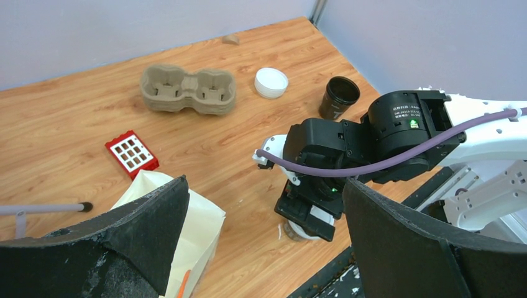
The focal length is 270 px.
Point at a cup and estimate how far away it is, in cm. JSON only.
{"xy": [343, 92], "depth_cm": 73.5}
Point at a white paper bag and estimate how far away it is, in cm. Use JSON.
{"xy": [206, 214], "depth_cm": 29.7}
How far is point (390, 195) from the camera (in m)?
0.689
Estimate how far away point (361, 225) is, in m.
0.120
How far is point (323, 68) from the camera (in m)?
0.874
